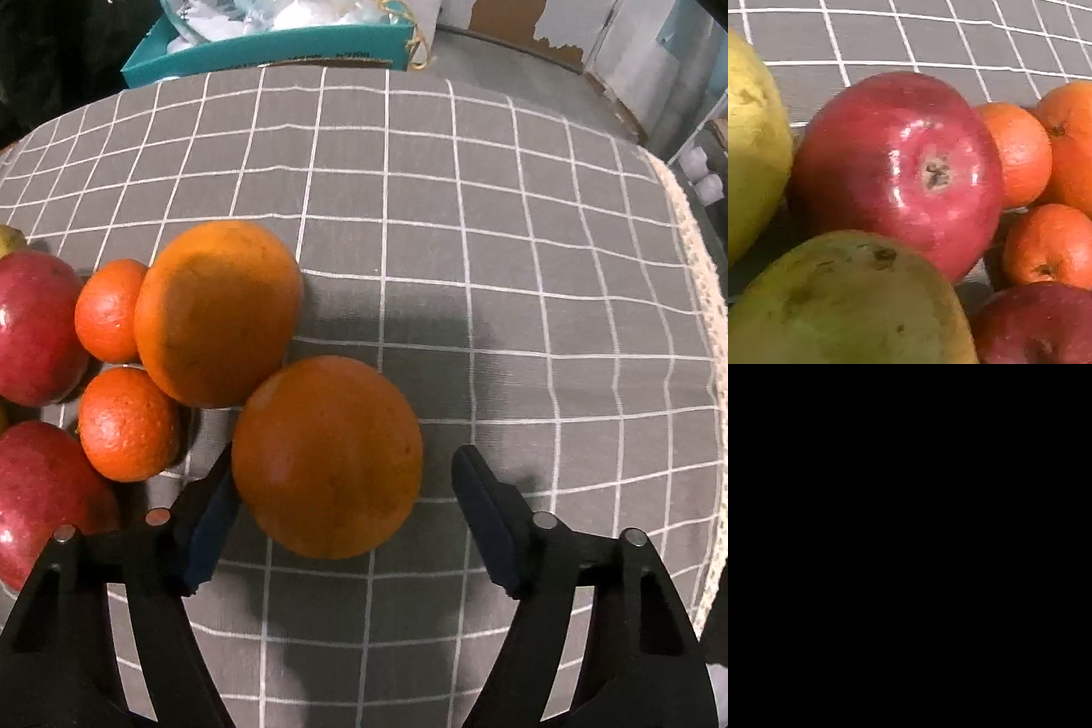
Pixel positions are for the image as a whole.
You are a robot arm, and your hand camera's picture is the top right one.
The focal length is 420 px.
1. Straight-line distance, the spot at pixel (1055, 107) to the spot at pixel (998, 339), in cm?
10.9 cm.
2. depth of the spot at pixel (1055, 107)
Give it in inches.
7.2 in.
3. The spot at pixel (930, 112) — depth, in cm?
11.7 cm.
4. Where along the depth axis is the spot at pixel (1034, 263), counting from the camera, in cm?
15.8 cm.
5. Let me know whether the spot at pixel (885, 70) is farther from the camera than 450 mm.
Nope.
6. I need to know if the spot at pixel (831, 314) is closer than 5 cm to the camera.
Nope.
